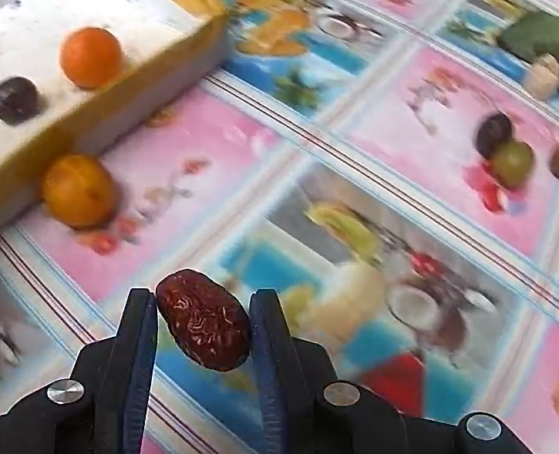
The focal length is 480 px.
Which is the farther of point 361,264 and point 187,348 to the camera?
point 361,264

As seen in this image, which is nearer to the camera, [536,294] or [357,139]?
[536,294]

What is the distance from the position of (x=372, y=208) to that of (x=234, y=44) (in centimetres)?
14.3

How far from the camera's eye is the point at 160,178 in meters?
0.22

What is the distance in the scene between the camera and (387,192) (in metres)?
0.23

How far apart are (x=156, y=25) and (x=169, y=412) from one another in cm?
23.7

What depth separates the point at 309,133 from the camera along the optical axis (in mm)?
250

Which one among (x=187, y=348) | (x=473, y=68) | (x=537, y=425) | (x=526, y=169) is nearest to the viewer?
(x=187, y=348)

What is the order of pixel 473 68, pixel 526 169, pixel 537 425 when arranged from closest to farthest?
pixel 537 425
pixel 526 169
pixel 473 68

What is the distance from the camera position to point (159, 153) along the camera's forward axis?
0.23 meters

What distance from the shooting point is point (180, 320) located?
0.12m

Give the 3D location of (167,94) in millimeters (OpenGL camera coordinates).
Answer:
(-59, 70, -240)

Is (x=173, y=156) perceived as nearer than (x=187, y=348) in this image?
No

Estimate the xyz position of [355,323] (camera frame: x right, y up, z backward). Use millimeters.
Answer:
(33, -40, -195)

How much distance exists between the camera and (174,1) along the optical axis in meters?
0.27

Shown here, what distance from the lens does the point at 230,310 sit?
0.390 feet

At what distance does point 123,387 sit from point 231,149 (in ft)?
0.56

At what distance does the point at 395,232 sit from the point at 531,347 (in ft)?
0.29

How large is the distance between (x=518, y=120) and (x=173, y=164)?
0.22 meters

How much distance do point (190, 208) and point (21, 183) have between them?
0.08 metres

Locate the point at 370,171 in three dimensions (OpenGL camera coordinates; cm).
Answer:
(4.7, 2.8, -24.1)

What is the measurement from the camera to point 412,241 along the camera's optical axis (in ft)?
0.72

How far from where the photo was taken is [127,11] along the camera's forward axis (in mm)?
289
